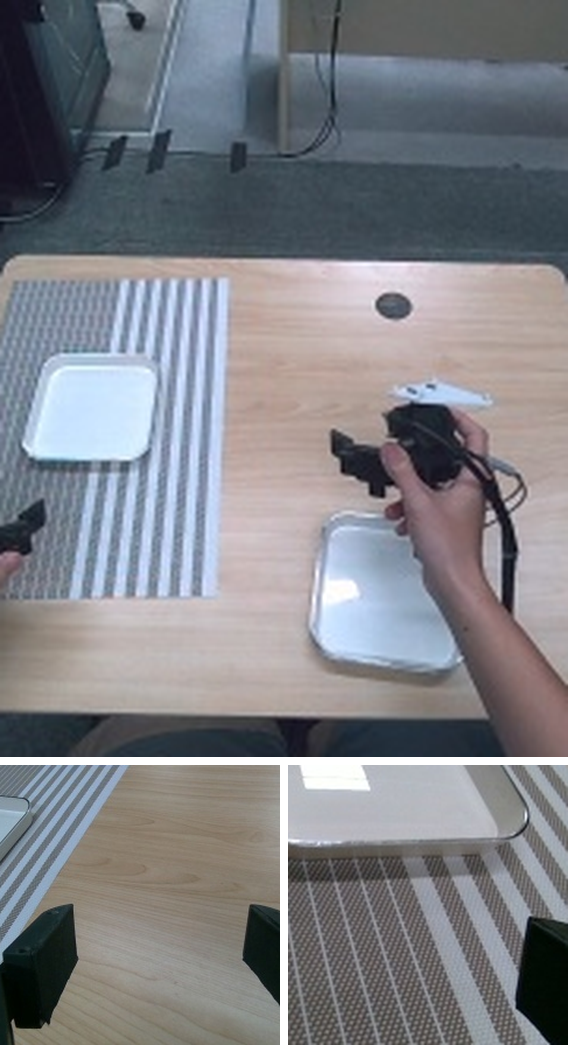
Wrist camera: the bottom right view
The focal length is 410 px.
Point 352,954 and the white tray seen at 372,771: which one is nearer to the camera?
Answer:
point 352,954
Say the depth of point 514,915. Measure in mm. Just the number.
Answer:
213
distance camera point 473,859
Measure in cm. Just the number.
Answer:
22.6
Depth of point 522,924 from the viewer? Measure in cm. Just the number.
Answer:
21.1
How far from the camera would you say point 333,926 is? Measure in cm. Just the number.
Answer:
17.2
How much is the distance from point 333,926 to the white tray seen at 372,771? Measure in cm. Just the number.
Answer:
11.2
